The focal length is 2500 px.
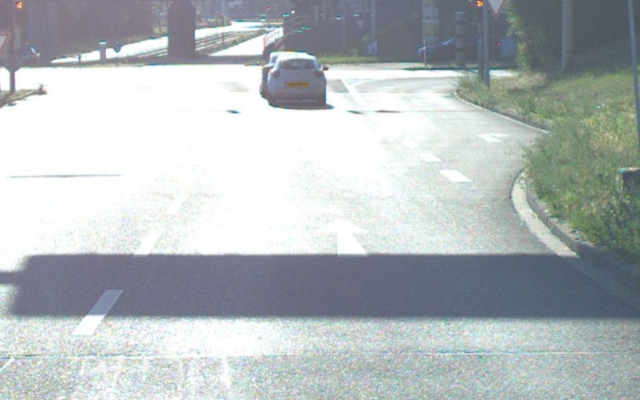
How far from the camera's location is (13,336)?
46.2 ft

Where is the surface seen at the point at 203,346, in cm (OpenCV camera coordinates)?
(-64, 80, 1385)

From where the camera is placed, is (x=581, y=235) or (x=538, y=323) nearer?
(x=538, y=323)

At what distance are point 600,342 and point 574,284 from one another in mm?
3598

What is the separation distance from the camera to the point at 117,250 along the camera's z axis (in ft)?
67.2

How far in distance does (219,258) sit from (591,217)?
3.87m

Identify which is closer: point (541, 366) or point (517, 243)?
point (541, 366)

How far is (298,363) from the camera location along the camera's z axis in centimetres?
1292

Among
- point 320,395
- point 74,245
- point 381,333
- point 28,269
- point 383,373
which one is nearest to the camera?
point 320,395

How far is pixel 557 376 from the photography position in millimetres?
12477

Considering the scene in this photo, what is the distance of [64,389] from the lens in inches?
472

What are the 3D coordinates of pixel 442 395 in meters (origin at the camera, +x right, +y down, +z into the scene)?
(0.57, 0.90, 11.66)

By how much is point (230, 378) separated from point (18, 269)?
6.76 m

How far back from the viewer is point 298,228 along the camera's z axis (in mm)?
23525

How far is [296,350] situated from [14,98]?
58.8 metres

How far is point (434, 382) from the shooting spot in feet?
40.2

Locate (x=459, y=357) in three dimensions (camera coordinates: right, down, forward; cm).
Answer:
(74, 82, 1322)

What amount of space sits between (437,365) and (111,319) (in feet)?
9.13

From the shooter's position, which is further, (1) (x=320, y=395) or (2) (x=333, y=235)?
(2) (x=333, y=235)

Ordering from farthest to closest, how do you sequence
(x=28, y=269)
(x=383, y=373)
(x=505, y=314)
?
(x=28, y=269), (x=505, y=314), (x=383, y=373)

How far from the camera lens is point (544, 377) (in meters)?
12.4

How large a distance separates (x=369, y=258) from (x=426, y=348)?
20.1 ft

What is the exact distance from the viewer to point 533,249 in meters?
20.5
